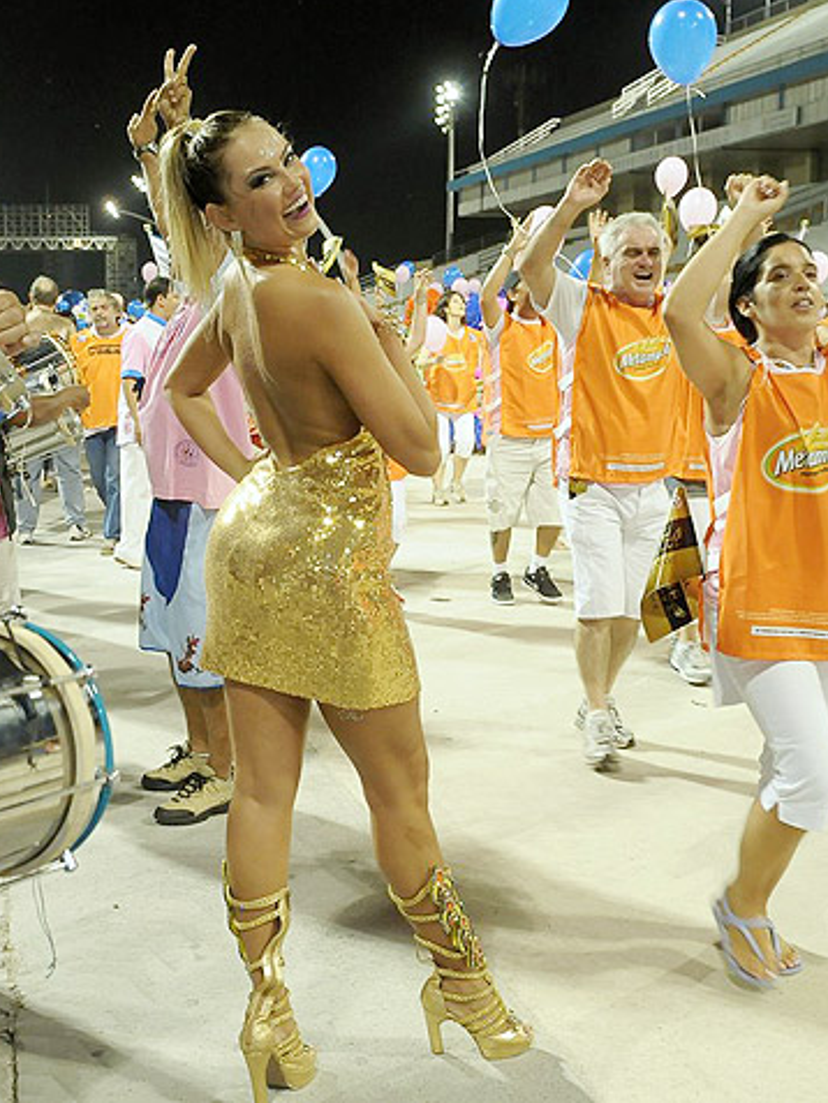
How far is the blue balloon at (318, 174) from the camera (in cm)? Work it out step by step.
Endpoints: (308, 148), (324, 195)
Physical size ≈ 37.2 cm
Apparent size = √((324 - 308)² + (195 - 148)²) = 50 px
Focal length ≈ 1220 px
Depth = focal length × physical size / apparent size = 1220 × 37.2 / 50 = 907.7 cm
